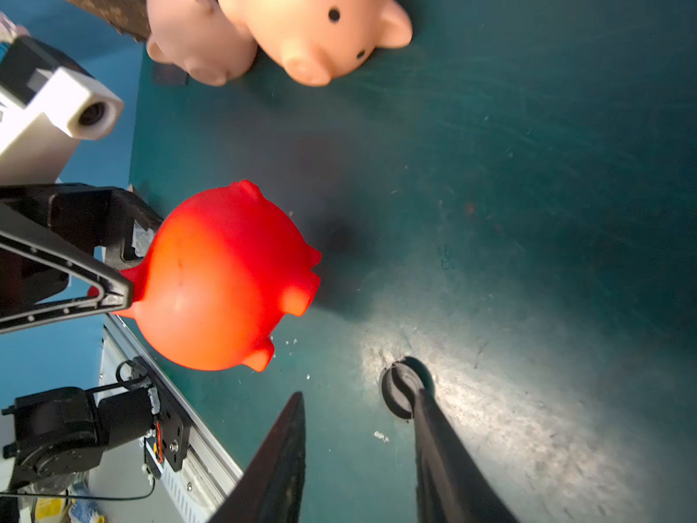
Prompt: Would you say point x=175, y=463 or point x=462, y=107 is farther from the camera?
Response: point x=175, y=463

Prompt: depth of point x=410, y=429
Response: 8.1 inches

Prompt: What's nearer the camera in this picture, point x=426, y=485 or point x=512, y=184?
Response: point x=426, y=485

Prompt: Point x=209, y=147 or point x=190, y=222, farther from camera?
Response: point x=209, y=147

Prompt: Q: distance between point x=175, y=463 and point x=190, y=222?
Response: 15.1 inches

